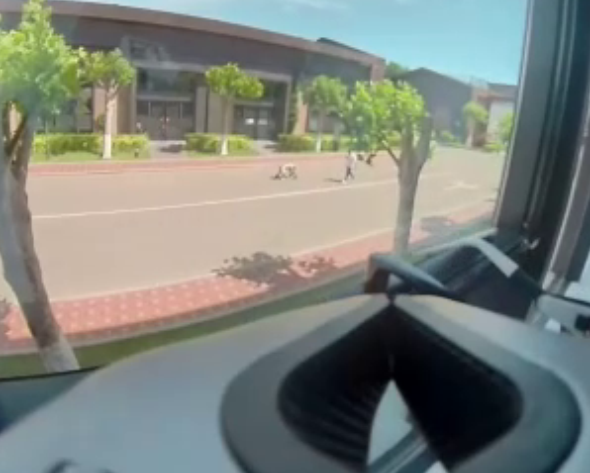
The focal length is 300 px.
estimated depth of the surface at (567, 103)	14.0 inches
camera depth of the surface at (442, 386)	3.2 inches
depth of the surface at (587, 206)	53.8 inches
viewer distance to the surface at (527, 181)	17.8 inches
